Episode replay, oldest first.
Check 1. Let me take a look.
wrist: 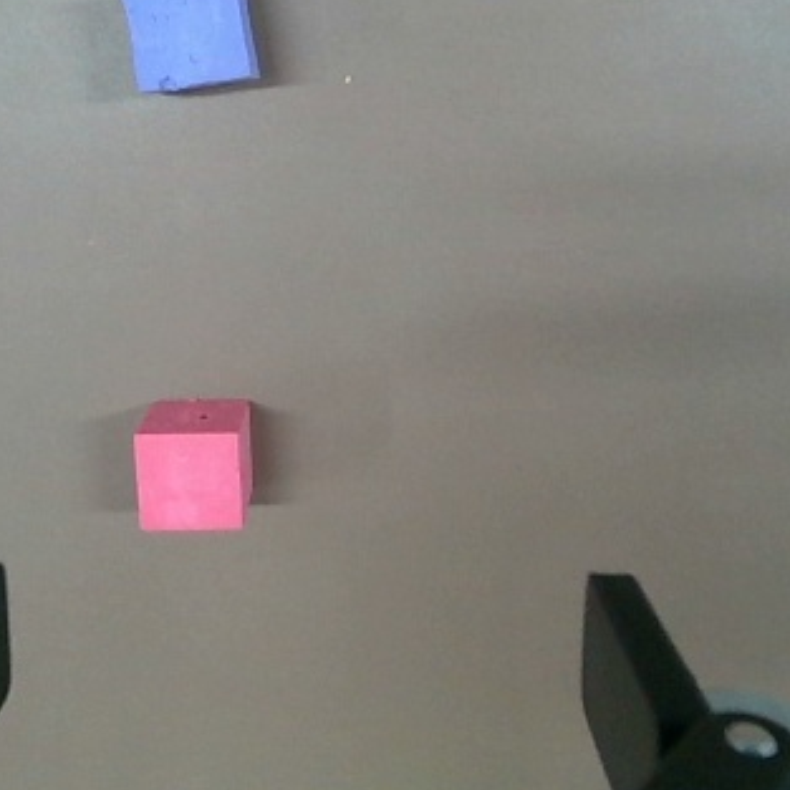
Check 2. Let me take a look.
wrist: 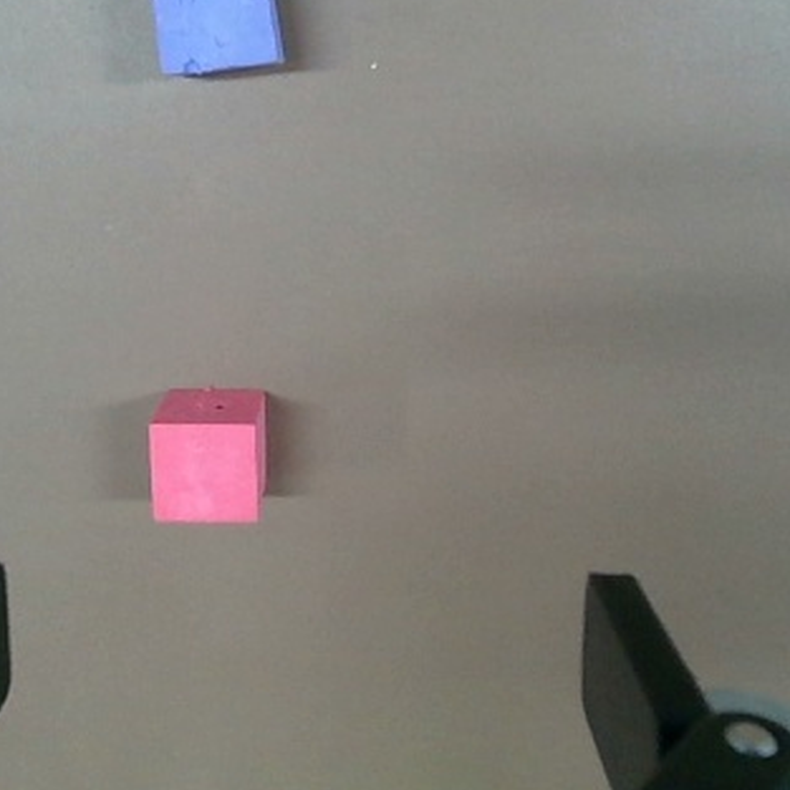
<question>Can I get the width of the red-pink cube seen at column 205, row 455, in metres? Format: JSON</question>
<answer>{"answer_m": 0.067}</answer>
